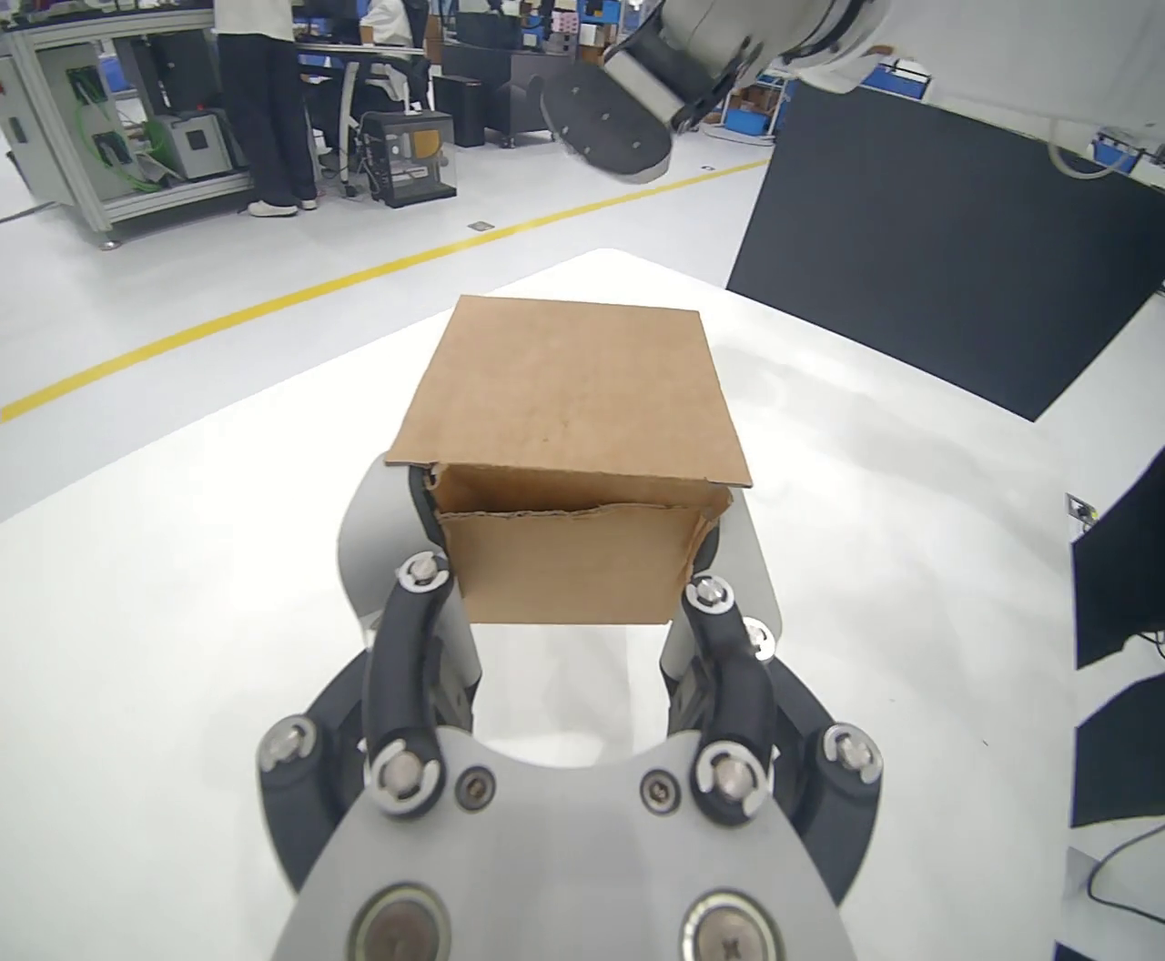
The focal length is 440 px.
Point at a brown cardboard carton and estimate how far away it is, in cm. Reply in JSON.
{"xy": [576, 435], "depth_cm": 10.7}
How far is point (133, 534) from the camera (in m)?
0.264
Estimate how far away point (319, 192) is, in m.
2.611
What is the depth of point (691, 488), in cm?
10.4
